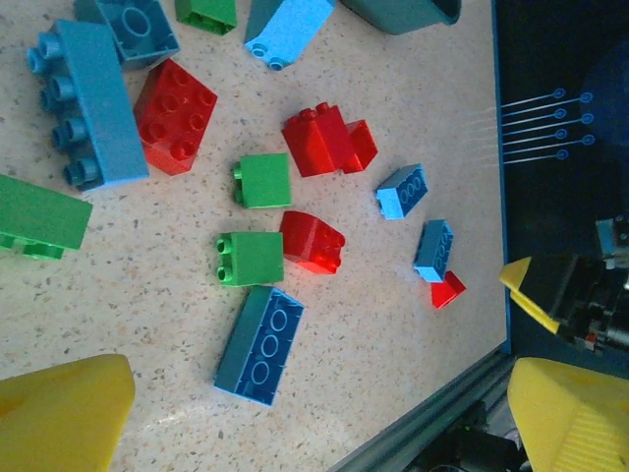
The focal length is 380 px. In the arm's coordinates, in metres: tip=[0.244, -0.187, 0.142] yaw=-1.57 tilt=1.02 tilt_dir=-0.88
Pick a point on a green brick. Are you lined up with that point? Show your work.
Green brick: pixel (44, 220)
Going straight down, the gripper lands at: (101, 327)
Offset right in the image ≈ -0.033 m
Offset up in the image ≈ 0.044 m
Image right, in the arm's axes = (cos(yaw), sin(yaw)) = (cos(-1.57), sin(-1.57)) = (0.001, -1.000)
Image up, in the arm's axes = (-sin(yaw), cos(yaw)) = (1.000, 0.001)
Move = offset right · image right + offset up · image up = -0.033 · (0.001, -1.000) + 0.044 · (1.000, 0.001) = (0.044, 0.033) m
Goal = tip + move = (0.244, -0.187) + (0.044, 0.033) = (0.288, -0.154) m
Length of the move = √(0.044² + 0.033²) = 0.055 m
Lined up (within 0.02 m)? 0.055 ≥ 0.02, so no
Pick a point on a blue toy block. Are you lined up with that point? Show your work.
Blue toy block: pixel (75, 58)
Going straight down, the gripper lands at: (101, 327)
Offset right in the image ≈ -0.028 m
Offset up in the image ≈ 0.107 m
Image right, in the arm's axes = (cos(yaw), sin(yaw)) = (cos(-1.57), sin(-1.57)) = (0.001, -1.000)
Image up, in the arm's axes = (-sin(yaw), cos(yaw)) = (1.000, 0.001)
Move = offset right · image right + offset up · image up = -0.028 · (0.001, -1.000) + 0.107 · (1.000, 0.001) = (0.107, 0.028) m
Goal = tip + move = (0.244, -0.187) + (0.107, 0.028) = (0.351, -0.159) m
Length of the move = √(0.107² + 0.028²) = 0.111 m
Lined up (within 0.02 m)? 0.111 ≥ 0.02, so no
